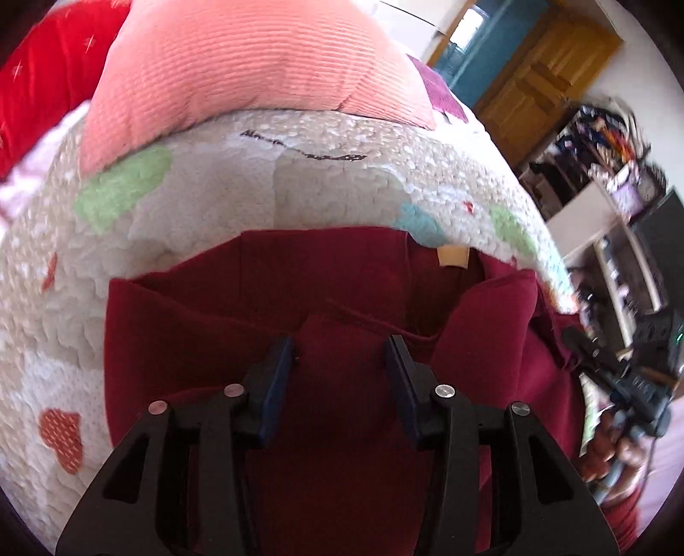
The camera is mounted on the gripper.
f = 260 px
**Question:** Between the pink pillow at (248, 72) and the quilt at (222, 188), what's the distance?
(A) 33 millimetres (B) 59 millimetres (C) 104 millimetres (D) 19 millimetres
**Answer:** (C)

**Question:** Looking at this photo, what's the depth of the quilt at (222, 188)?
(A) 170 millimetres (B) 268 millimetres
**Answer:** (A)

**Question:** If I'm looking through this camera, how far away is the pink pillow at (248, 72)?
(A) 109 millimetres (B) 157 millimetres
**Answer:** (B)

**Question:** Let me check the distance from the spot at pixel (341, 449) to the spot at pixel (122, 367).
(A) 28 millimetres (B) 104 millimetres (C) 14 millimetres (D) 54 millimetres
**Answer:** (B)

